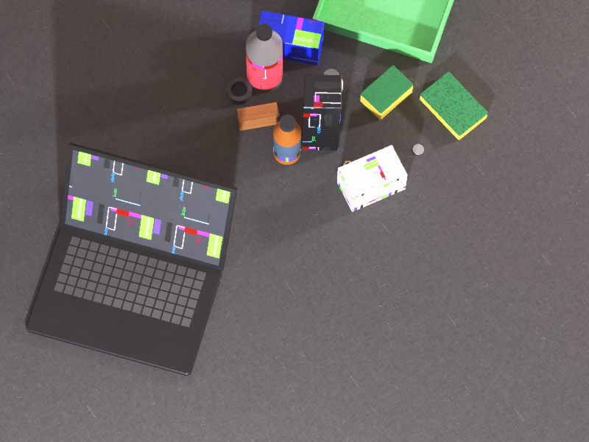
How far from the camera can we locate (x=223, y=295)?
404.8 cm

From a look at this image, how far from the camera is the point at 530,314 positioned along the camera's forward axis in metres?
4.040

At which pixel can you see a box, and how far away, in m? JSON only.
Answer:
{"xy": [322, 112], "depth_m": 3.981}

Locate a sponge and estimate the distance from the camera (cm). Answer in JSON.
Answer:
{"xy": [386, 92], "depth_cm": 415.7}

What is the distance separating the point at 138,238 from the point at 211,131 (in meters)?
0.269

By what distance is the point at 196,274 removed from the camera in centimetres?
405.0

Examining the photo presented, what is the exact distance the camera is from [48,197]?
4.114 m

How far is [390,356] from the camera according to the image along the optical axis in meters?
4.009

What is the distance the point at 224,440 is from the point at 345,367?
0.263 m

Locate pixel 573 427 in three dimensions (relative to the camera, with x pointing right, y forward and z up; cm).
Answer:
(51.0, 396.5, -37.8)

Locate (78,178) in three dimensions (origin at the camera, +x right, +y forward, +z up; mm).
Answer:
(-399, 4000, 78)

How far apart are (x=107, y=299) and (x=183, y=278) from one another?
0.146 meters

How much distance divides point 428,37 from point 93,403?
973 millimetres

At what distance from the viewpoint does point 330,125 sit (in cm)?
403.8

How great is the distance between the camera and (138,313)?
402.2cm

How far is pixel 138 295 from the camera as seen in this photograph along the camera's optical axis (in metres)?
4.033
